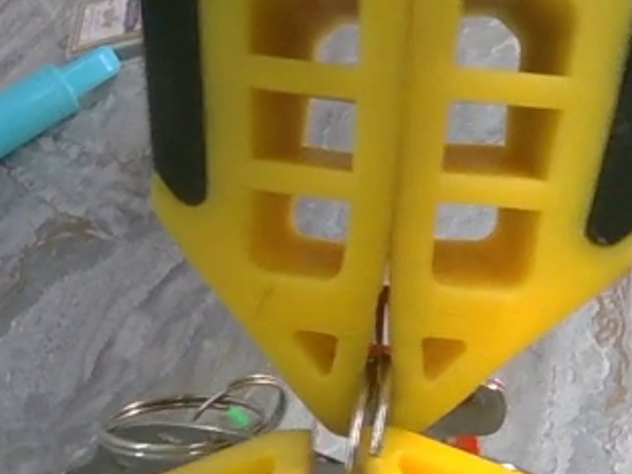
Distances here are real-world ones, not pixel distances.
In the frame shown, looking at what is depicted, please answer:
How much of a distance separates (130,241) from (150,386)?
8.6 cm

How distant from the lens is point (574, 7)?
0.07 metres

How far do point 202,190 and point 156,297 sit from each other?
0.30 m

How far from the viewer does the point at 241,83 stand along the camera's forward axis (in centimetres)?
7.6

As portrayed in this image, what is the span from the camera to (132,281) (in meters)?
0.38

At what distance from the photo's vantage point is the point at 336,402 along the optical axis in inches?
3.67

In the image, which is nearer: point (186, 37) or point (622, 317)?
point (186, 37)

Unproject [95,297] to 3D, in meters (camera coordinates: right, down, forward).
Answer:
(-0.104, 0.028, 0.379)

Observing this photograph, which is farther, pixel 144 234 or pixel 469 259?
pixel 144 234

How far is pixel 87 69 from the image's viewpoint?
466 millimetres

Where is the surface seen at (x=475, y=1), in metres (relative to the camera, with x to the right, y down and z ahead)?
(0.015, -0.023, 0.075)

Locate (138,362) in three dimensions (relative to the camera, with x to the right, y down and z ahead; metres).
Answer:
(-0.077, 0.054, 0.350)

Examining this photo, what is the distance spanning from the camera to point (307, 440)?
8.8cm

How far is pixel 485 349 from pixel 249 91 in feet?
0.12

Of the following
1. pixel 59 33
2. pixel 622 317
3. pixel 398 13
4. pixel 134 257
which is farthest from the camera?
pixel 59 33

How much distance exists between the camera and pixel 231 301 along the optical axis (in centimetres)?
8.8

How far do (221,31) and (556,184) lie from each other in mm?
36

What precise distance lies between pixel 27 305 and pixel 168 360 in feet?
0.28

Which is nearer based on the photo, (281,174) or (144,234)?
(281,174)

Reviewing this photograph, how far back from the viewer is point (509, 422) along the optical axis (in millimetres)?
296

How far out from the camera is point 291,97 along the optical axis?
83 millimetres

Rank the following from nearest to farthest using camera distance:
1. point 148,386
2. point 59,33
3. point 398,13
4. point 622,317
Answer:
point 398,13 → point 622,317 → point 148,386 → point 59,33

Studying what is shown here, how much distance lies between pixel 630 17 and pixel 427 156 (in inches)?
0.88
